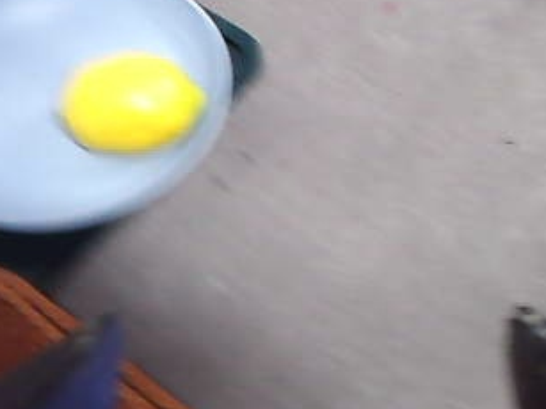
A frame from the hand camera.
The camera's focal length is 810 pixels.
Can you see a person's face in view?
No, there isn't one.
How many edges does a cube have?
Twelve edges.
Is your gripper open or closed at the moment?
It's open.
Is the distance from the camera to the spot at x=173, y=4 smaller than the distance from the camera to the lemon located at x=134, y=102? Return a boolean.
false
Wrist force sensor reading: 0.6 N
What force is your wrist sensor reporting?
0.6 N
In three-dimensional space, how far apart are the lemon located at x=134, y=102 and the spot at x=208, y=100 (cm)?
5.7 centimeters
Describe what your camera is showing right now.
A slightly blurry view of a yellow lemon on a pale, round plate, with a reddish-brown object at the lower left and a greyish surface around them.
